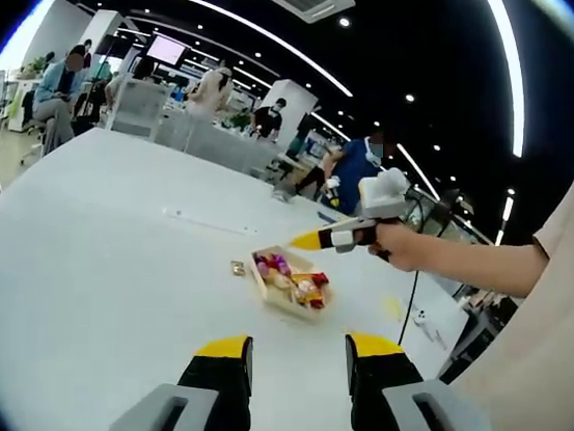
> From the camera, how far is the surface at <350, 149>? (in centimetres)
About 173.2 centimetres.
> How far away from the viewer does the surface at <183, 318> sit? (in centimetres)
26.7 centimetres from the camera.
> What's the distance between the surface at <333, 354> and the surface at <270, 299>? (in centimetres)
Best guess: 16.0 centimetres.
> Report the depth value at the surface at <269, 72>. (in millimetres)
Estimated at 5080 millimetres.
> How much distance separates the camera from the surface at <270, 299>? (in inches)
15.1 inches or so.
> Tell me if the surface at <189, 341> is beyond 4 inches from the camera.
yes
